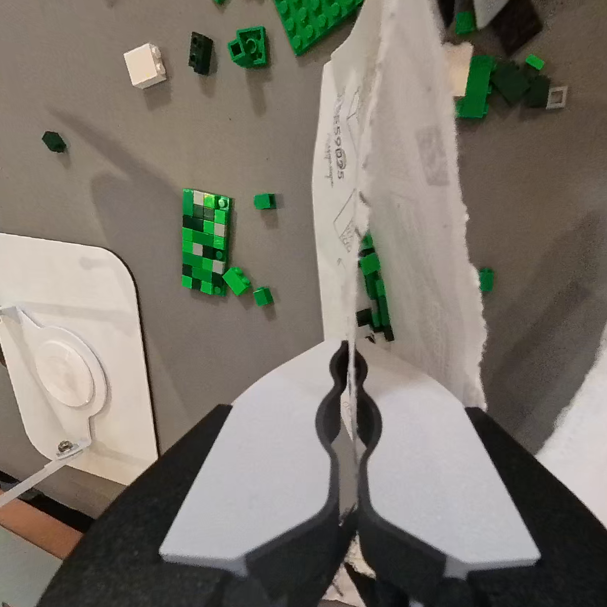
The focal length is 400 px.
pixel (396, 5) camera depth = 8.6 cm
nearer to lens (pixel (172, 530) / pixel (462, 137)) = pixel (172, 530)
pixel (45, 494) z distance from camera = 45.7 cm
